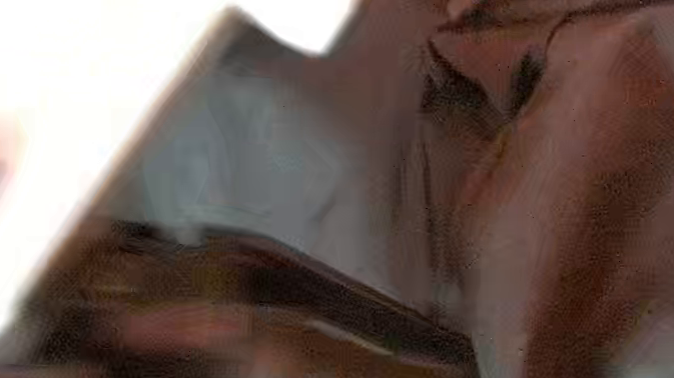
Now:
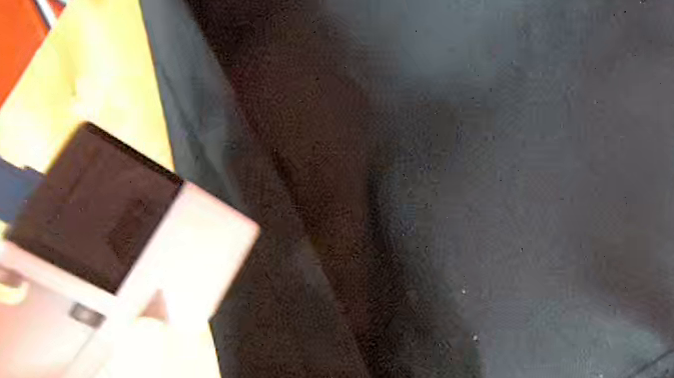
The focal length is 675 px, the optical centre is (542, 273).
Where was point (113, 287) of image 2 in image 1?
moved
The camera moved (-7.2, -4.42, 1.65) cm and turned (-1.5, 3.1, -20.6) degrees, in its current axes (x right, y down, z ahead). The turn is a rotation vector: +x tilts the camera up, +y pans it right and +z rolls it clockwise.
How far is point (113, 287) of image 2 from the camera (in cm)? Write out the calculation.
In image 1: it moved, so can't triangulate
Depth by eye ≈ 15.5 cm
